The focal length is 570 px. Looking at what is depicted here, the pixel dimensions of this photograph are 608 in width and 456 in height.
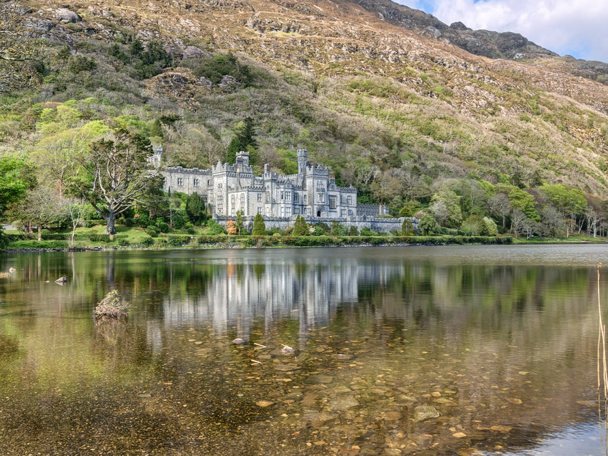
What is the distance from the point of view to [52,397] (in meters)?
8.18

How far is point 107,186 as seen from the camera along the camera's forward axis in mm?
59647

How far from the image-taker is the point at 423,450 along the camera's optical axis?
6.75 metres

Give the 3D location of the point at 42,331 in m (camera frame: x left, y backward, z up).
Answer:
(6.05, -13.19, -2.39)

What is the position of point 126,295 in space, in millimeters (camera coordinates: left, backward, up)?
(6278, -20252, -2399)

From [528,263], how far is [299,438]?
1556 inches

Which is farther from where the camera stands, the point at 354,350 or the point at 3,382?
the point at 354,350

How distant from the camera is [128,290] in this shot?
21.9m

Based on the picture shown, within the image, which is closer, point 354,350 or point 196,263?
point 354,350

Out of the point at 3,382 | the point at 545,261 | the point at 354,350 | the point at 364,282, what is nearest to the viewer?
the point at 3,382

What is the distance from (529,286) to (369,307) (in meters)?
10.6

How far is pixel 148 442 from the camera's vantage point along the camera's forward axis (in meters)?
6.64

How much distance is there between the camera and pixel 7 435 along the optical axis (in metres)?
6.66

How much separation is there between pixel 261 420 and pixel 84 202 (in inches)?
2247

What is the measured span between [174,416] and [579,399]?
241 inches

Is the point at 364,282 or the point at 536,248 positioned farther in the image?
the point at 536,248

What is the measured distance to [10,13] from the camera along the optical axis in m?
14.6

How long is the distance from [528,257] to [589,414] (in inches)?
1797

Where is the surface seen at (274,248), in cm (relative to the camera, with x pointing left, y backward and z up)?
(321, -6108, -213)

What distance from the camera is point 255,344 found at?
12549 millimetres

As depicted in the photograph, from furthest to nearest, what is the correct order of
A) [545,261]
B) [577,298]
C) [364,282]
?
1. [545,261]
2. [364,282]
3. [577,298]

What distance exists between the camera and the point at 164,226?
227 ft

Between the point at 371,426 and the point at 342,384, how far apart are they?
1.96 metres
